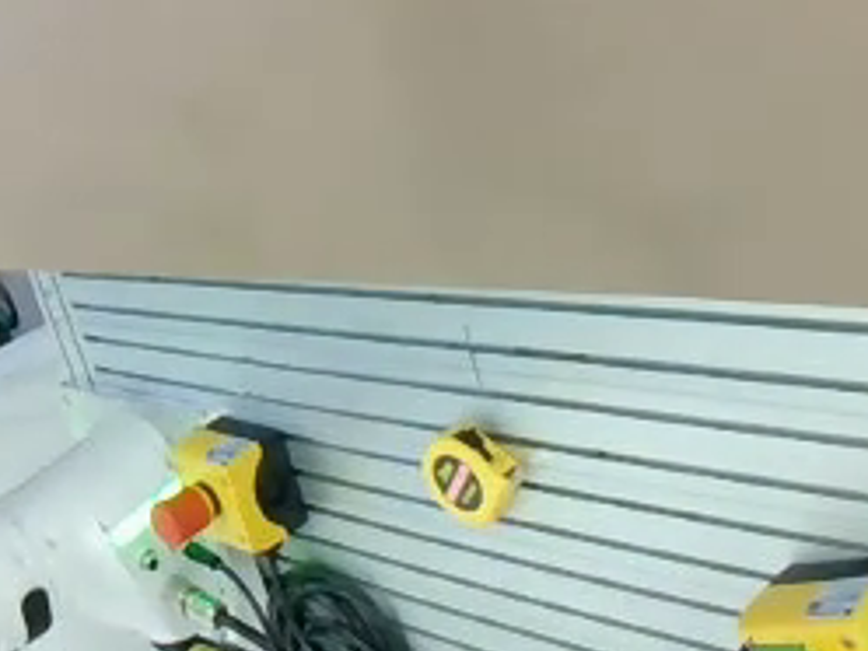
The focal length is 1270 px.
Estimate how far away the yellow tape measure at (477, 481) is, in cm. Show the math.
True size ≈ 5.9 cm
Opposite edges: (437, 441), (506, 510)
Size in pixels = √((506 − 437)² + (510 − 441)²) = 98 px
Depth = focal length × true size ÷ size in pixels = 1270 × 5.9 ÷ 98 = 76.5 cm
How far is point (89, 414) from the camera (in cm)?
110.6
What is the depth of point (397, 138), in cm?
50.1
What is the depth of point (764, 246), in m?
0.401
